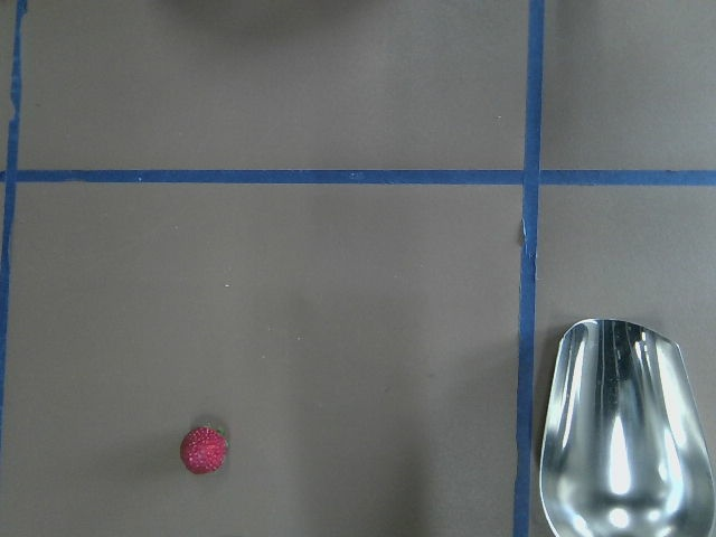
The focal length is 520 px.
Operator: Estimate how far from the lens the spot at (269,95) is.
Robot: 0.381 m or so.
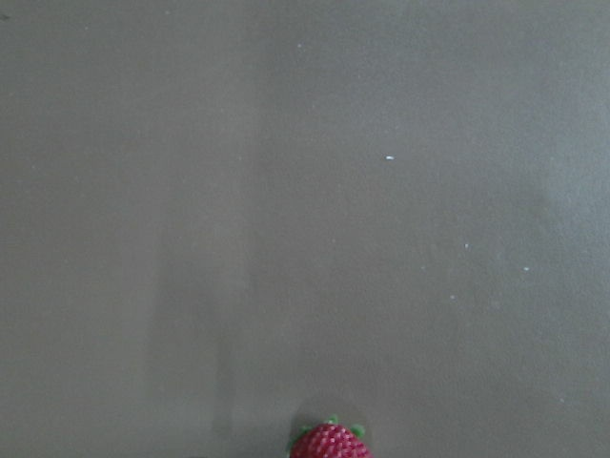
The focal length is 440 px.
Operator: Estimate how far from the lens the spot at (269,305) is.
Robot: 0.176 m or so.
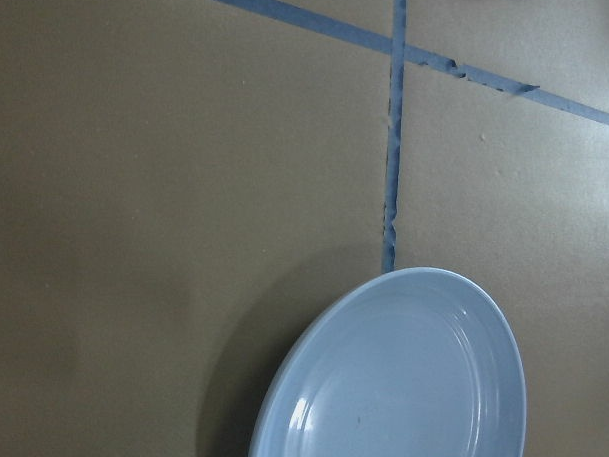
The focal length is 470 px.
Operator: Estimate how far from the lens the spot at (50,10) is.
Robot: 0.180 m or so.
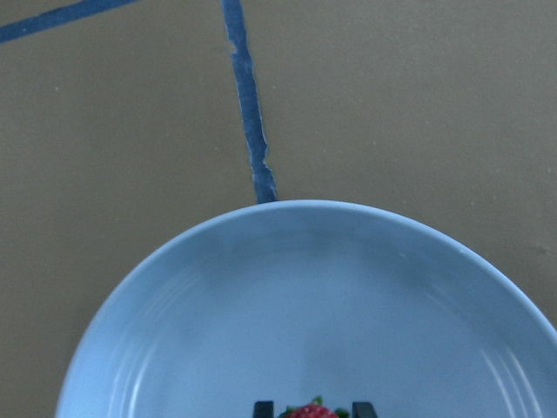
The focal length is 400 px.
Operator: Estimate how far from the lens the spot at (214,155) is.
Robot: 0.189 m or so.
